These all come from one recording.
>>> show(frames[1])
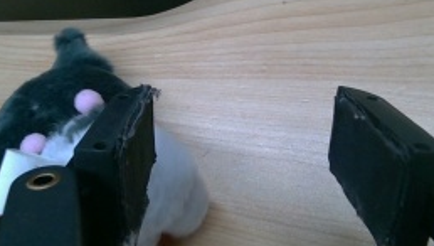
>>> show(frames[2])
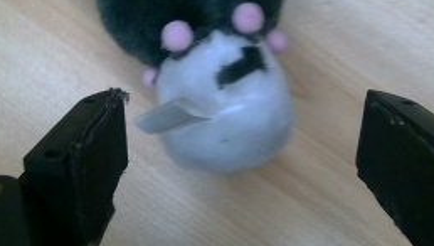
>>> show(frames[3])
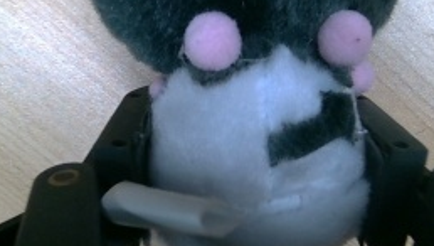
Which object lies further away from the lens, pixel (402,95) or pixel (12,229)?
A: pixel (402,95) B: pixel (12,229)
A

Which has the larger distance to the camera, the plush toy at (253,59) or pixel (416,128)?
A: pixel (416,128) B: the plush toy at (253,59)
A

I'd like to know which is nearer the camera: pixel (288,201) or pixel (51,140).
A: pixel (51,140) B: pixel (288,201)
B

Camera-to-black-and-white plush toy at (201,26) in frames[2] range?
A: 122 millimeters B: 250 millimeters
A

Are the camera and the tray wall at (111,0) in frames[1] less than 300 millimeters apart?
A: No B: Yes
B

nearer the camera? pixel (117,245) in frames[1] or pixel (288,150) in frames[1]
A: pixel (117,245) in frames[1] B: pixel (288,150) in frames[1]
A

